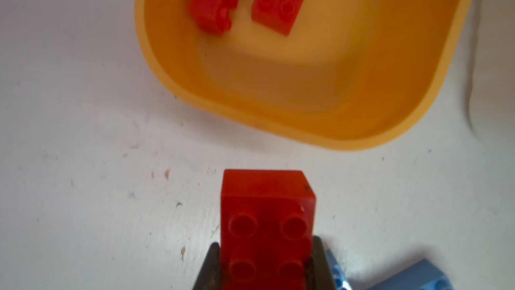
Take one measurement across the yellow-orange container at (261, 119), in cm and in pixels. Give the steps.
Physical size ≈ 16.1 cm
Edges: (139, 39), (457, 39)
Size in the image = 457 - 139 = 318 px
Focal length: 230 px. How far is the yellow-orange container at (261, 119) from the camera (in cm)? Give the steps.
Distance = focal length × physical size / size in the image = 230 × 16.1 / 318 = 11.6 cm
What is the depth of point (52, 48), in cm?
19.2
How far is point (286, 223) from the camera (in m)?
0.073
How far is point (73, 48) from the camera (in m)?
0.191
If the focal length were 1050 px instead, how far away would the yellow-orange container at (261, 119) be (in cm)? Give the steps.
Distance = focal length × physical size / size in the image = 1050 × 16.1 / 318 = 53.2 cm
